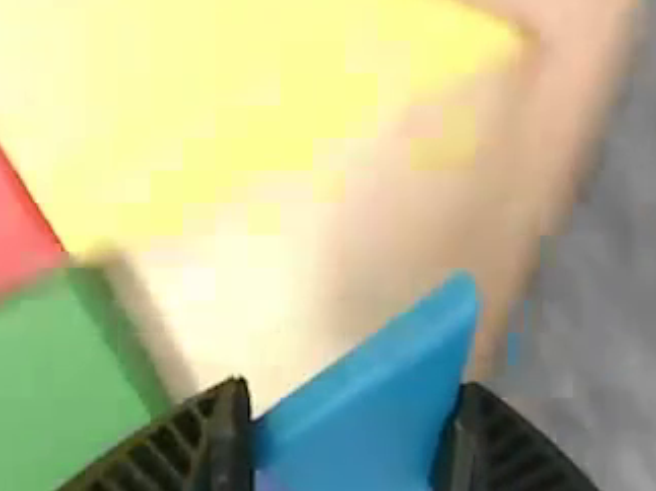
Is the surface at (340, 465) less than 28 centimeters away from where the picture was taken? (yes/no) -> yes
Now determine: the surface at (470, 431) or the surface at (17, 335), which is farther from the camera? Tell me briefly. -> It's the surface at (17, 335).
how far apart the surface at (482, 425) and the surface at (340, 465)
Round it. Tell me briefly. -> I get 2 centimeters.
